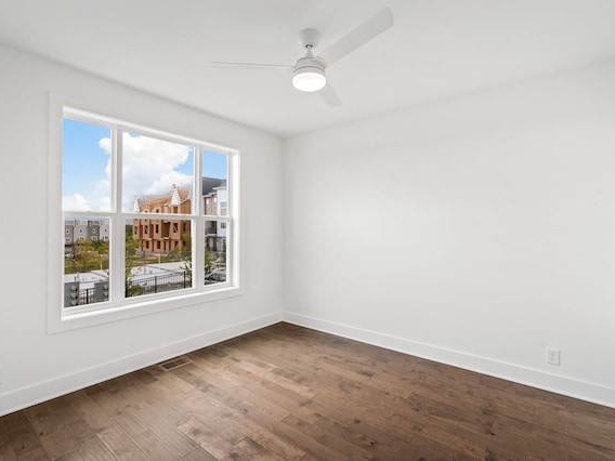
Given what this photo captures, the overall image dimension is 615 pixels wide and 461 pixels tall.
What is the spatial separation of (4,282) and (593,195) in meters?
4.56

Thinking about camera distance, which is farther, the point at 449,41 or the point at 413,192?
the point at 413,192

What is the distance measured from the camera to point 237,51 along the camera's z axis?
238cm

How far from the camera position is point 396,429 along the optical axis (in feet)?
7.24

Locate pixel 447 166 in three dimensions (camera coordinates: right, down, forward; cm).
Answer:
(142, -65, 329)

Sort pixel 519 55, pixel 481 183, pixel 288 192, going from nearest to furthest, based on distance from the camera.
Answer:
1. pixel 519 55
2. pixel 481 183
3. pixel 288 192

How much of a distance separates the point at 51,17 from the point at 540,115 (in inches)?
147

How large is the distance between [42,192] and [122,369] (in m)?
1.70

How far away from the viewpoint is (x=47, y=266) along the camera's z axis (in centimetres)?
247

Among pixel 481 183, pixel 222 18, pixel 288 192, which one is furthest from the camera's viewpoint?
pixel 288 192

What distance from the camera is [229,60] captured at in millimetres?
2499

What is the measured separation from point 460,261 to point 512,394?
1189 millimetres

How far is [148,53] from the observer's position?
2389 mm

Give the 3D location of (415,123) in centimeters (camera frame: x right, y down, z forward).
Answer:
(116, -115, 350)

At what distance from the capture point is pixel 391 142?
12.1 ft

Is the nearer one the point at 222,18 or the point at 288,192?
the point at 222,18

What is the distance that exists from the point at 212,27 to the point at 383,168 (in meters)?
2.32

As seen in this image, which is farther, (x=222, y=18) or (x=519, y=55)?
(x=519, y=55)

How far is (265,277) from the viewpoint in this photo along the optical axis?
448 centimetres

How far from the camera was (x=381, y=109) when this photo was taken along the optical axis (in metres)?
3.60

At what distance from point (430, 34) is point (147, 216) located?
2960 millimetres

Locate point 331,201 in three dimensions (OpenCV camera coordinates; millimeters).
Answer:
(313, -376, 4206)

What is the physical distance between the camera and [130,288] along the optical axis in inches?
124
